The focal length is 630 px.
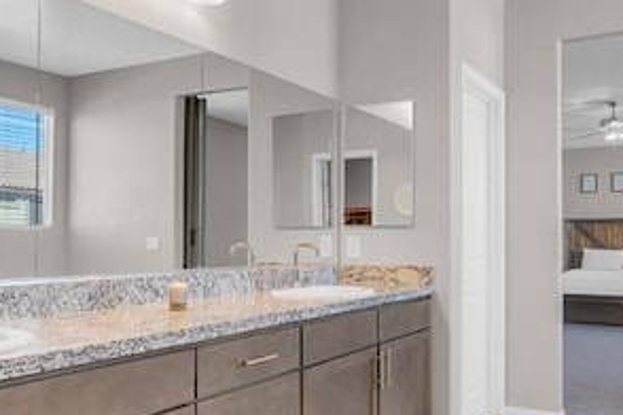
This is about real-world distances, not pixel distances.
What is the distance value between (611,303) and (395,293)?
6206mm

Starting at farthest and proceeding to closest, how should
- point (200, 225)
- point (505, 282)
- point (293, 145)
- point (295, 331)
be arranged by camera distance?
point (505, 282), point (293, 145), point (200, 225), point (295, 331)

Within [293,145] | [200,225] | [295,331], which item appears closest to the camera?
[295,331]

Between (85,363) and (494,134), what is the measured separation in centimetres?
316

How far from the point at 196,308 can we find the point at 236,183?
81 cm

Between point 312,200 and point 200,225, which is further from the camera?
point 312,200

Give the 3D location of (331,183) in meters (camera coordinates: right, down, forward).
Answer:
(0.11, -0.12, 3.41)

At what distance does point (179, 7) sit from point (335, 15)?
1265 mm

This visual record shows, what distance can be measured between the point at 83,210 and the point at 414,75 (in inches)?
73.5

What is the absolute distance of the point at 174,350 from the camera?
161cm

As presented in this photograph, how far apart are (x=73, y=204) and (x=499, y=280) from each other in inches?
106

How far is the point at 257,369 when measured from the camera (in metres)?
1.90

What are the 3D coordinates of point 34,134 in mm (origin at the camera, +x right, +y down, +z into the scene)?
(-866, -224, 2043)

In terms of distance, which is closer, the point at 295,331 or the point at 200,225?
the point at 295,331

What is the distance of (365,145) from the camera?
341 centimetres

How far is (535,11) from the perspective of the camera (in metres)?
4.02

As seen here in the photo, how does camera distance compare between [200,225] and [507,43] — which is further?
[507,43]

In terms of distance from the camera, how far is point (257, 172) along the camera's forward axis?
3.02 metres

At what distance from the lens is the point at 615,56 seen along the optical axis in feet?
17.8

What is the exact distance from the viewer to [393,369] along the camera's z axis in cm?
273

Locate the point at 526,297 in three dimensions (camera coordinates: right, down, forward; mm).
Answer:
(1345, 568, 3876)

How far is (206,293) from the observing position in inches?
102

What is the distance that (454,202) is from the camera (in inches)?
127
